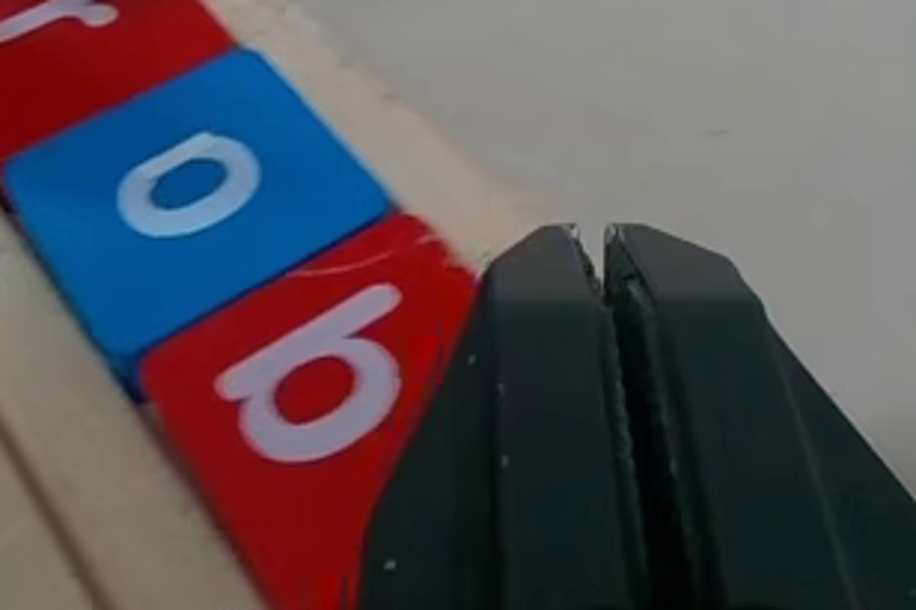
The blue block at (182, 197) has a width of 1.2 in.
In camera coordinates, the blue block at (182, 197) has a depth of 4.5 in.
